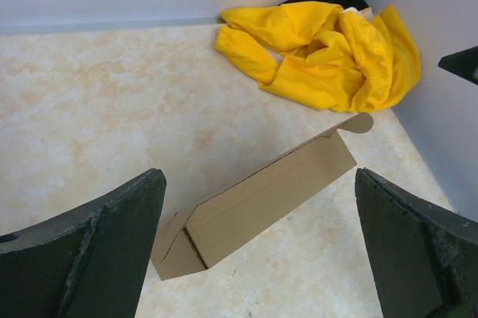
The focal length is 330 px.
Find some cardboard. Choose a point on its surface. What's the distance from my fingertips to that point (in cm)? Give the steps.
Where the fingertips would meet: at (258, 178), depth: about 14.9 cm
Cardboard: at (206, 231), depth: about 32.9 cm
Forward = object depth - fingertip depth = 32.9 - 14.9 = 18.0 cm
Right of the fingertips: about -5.1 cm
Down from the fingertips: about 7.6 cm
Straight-line distance = sqrt(forward^2 + right^2 + down^2) = sqrt(18.0^2 + (-5.1)^2 + 7.6^2) = 20.2 cm
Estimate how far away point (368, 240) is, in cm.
12.9
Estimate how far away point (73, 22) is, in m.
0.571
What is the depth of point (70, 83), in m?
0.520
